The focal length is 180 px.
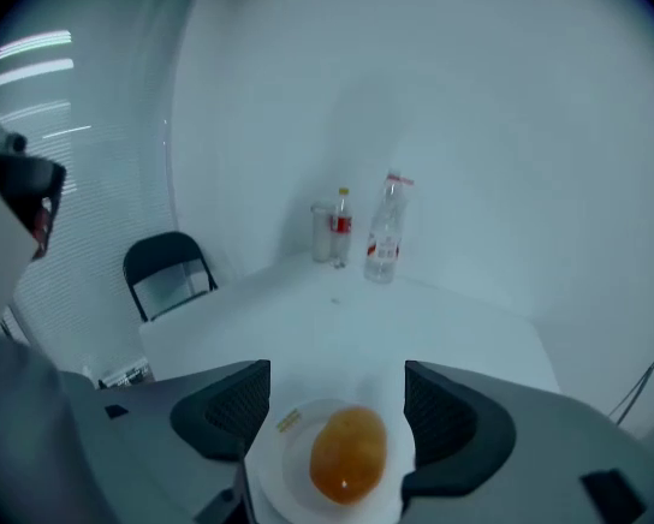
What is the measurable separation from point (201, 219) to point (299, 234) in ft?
2.641

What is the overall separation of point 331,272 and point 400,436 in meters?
0.479

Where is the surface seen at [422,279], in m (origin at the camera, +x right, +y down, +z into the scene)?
(0.308, 0.054, 0.538)

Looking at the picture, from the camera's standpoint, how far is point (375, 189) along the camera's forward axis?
1.765 feet

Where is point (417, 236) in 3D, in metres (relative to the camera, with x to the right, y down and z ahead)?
(0.273, -0.081, 0.509)

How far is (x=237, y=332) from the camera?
0.334 metres

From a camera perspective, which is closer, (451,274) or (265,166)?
(451,274)

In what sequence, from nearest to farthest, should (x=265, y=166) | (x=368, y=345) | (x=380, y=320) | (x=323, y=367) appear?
(x=323, y=367) → (x=368, y=345) → (x=380, y=320) → (x=265, y=166)

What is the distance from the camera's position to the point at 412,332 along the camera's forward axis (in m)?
0.347

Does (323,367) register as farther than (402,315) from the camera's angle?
No

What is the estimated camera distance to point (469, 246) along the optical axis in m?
0.427

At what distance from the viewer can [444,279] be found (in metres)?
0.495

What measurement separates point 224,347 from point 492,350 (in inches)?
21.69

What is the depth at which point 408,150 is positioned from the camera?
44.7 cm

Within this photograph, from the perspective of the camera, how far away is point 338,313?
0.406 meters

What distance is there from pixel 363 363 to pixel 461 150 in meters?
0.558

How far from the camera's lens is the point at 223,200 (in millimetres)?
948

